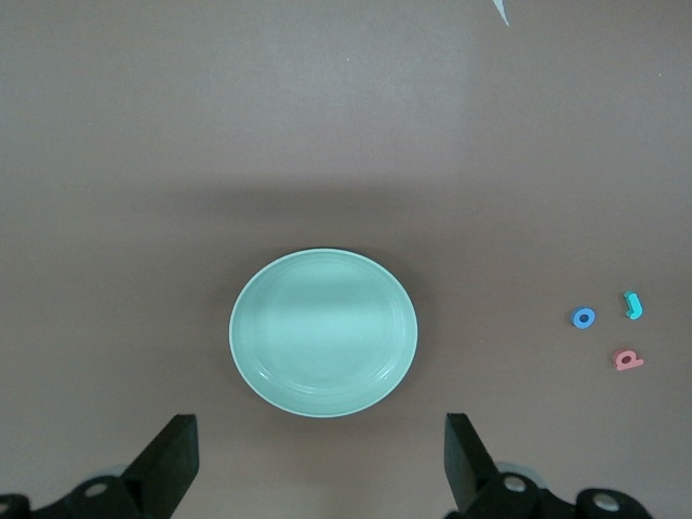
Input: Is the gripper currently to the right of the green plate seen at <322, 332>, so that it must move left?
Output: yes
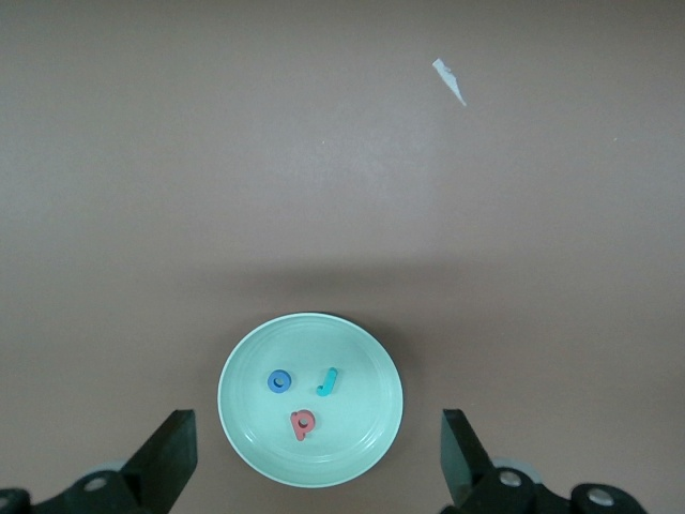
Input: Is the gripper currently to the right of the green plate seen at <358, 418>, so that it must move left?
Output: no
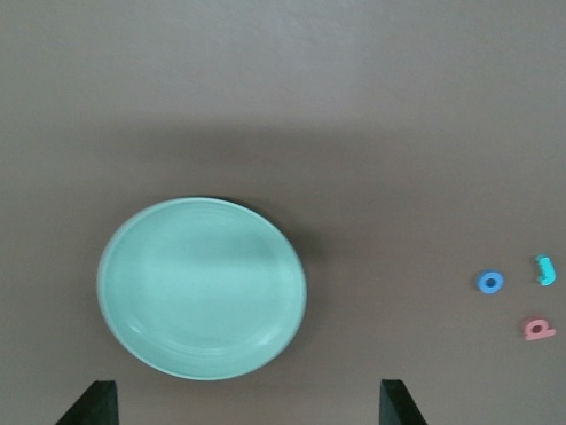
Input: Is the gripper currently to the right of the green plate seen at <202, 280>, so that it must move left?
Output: yes
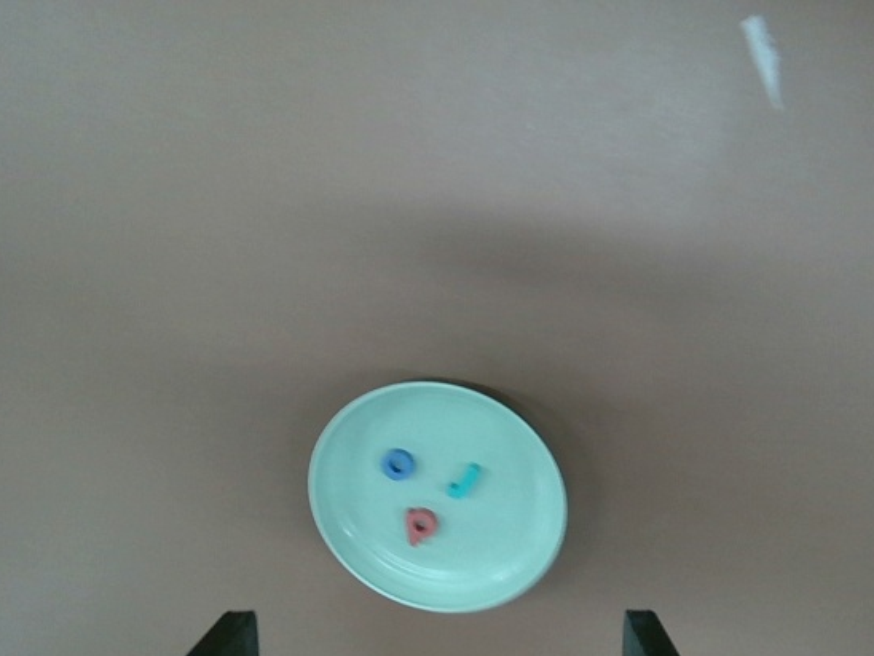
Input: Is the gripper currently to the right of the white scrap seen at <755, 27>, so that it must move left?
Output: no
